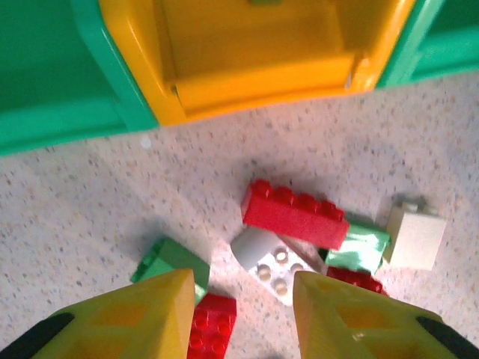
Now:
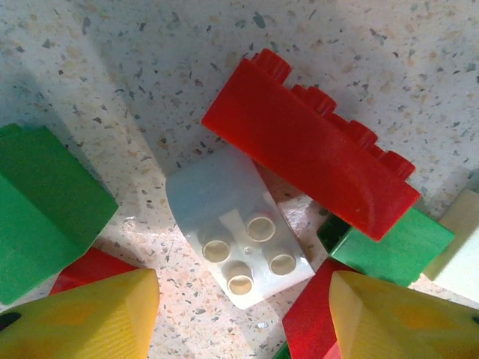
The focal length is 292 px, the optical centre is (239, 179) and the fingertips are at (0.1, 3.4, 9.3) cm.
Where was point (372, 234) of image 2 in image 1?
[334, 249]
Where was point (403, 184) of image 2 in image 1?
[338, 221]
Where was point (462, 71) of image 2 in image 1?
[362, 151]
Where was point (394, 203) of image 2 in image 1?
[338, 231]
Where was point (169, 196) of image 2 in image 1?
[234, 253]
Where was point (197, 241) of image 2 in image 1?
[254, 274]
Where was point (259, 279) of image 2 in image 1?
[290, 284]
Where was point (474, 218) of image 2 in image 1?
[398, 222]
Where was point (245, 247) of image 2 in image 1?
[278, 270]
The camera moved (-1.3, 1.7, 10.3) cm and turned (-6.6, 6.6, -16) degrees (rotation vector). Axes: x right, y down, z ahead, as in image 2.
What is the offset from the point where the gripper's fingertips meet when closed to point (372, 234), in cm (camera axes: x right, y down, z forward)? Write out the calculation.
Same point in image 1: (334, 249)
Lens distortion: small
Without the rotation = (334, 249) rotated by (6.6, -6.6, 16) degrees = (280, 231)
Parallax in x = 280 - 372 = -92 px
Pixels from centre = 280 - 239 = 41 px
Depth = (focal length * move right - pixels from centre * move ahead) / parallax = (292 * (-1.3) - 41 * 10.3) / (-92) = (-379.6 - 422.3) / (-92) = -801.9 / (-92) = 8.7 cm
Right of the camera = (x - centre x) * depth / focal length = (372 - 239) * 8.7 / 292 = 4.0 cm
Down from the camera = (y - centre y) * depth / focal length = (234 - 179) * 8.7 / 292 = 1.6 cm
Offset = (right, down, depth) - fingertips = (4.0, 1.6, 8.7) - (0.1, 3.4, 9.3) = (3.9, -1.8, -0.6) cm
Between the fingers? maybe
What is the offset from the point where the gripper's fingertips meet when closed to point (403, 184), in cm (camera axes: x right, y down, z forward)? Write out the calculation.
Same point in image 1: (338, 221)
Lens distortion: small
Without the rotation = (338, 221) rotated by (6.6, -6.6, 16) degrees = (291, 207)
Parallax in x = 291 - 403 = -112 px
Pixels from centre = 291 - 239 = 52 px
Depth = (focal length * move right - pixels from centre * move ahead) / parallax = (292 * (-1.3) - 52 * 10.3) / (-112) = (-379.6 - 535.6) / (-112) = -915.2 / (-112) = 8.2 cm
Right of the camera = (x - centre x) * depth / focal length = (403 - 239) * 8.2 / 292 = 4.6 cm
Down from the camera = (y - centre y) * depth / focal length = (184 - 179) * 8.2 / 292 = 0.1 cm
Offset = (right, down, depth) - fingertips = (4.6, 0.1, 8.2) - (0.1, 3.4, 9.3) = (4.5, -3.3, -1.1) cm
Between the fingers? no
